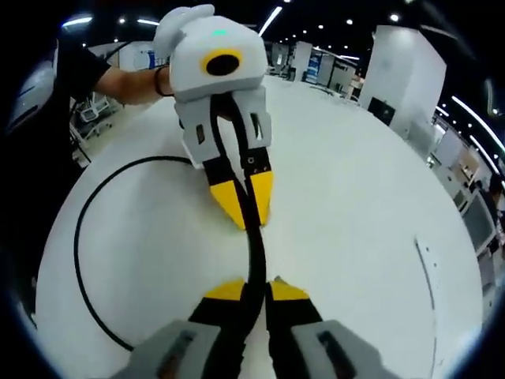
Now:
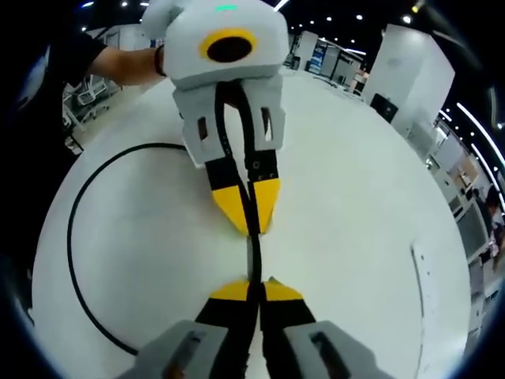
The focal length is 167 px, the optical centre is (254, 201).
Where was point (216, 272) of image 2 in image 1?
[218, 270]
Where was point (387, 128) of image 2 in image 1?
[384, 129]
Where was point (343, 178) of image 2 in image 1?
[341, 178]
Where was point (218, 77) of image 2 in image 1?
[213, 90]
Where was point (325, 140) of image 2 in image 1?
[322, 144]
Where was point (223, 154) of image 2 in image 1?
[219, 154]
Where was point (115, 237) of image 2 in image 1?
[121, 240]
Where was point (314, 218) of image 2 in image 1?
[314, 216]
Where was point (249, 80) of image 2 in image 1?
[238, 92]
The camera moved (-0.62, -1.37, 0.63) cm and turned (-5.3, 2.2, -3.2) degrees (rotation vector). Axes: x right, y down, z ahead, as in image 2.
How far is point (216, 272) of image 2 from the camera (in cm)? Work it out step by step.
Match in image 1: (218, 270)
Lens distortion: too large to triangulate
Estimated depth ≈ 12.1 cm
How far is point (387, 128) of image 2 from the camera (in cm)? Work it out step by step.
Match in image 1: (384, 129)
Lens distortion: too large to triangulate
Estimated depth ≈ 53.5 cm
